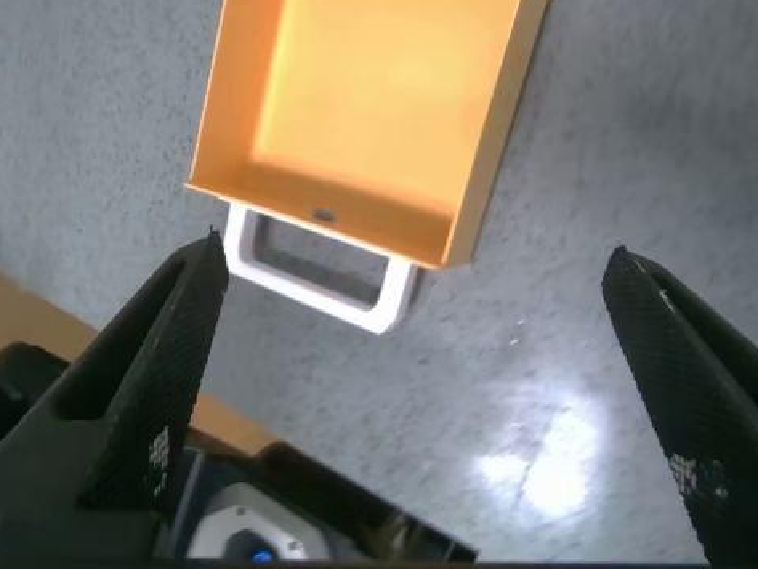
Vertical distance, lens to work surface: 34cm
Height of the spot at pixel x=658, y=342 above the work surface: 23cm
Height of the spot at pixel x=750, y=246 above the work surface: 0cm
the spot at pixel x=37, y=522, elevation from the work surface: 30cm
